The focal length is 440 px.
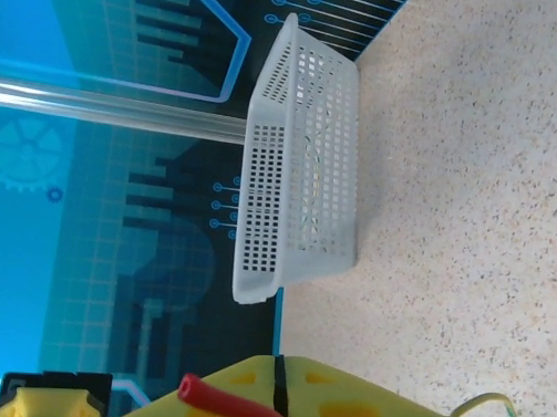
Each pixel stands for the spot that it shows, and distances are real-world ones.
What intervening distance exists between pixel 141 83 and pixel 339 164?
0.428 m

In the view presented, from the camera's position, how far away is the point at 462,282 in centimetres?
32.9

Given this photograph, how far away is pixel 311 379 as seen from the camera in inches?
3.08

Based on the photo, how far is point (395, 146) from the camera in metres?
0.454

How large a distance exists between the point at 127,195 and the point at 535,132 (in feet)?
2.297

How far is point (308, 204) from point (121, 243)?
45.7 cm

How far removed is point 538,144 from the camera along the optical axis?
0.909 ft

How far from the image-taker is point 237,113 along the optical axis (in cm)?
84.7

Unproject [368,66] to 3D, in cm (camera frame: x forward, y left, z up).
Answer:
(55.0, -11.3, 17.9)

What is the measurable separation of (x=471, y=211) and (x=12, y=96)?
797 mm

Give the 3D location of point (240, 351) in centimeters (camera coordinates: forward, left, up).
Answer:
(81.6, 7.1, -27.1)

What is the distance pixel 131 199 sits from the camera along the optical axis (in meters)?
0.816

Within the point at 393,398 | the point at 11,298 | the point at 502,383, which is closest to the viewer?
the point at 393,398

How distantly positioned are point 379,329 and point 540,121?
0.817ft

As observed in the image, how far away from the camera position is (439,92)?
0.392 metres

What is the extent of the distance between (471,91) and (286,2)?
0.281 m

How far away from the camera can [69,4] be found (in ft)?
1.865

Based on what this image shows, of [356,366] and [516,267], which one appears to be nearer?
[516,267]

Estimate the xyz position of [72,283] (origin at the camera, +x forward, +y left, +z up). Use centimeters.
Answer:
(76.2, 36.6, -13.4)

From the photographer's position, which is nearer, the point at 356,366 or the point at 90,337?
the point at 356,366

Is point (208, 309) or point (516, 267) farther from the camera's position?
point (208, 309)

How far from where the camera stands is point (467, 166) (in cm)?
34.1

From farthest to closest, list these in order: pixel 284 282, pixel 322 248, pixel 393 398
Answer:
pixel 322 248 → pixel 284 282 → pixel 393 398
